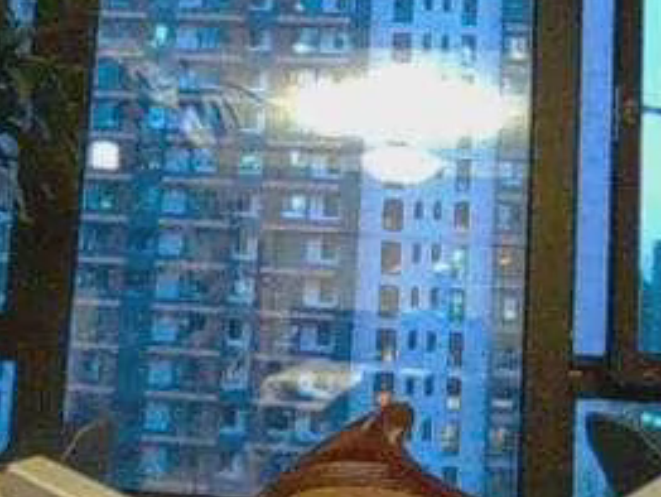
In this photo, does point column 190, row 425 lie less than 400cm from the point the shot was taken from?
yep
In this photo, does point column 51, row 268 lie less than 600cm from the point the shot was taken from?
yep
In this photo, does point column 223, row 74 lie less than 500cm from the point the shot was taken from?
yep
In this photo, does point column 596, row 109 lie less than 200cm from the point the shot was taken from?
nope
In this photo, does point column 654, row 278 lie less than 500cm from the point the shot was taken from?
yep
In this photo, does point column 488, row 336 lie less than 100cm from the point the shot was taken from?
nope
